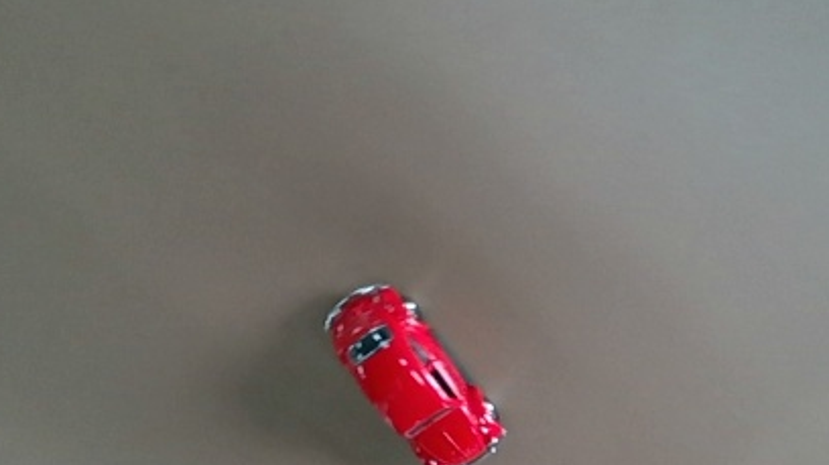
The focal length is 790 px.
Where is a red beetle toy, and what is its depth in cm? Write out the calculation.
Location: (389, 348)
Edge pixels: (347, 295), (476, 460)
Size in pixels = √((476 - 347)² + (460 - 295)²) = 209 px
True size ≈ 10.5 cm
Distance = focal length · true size / size in pixels = 790 · 10.5 / 209 = 39.7 cm
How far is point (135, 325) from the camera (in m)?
0.43
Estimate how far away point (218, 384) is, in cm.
43.3
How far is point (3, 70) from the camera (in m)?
0.39
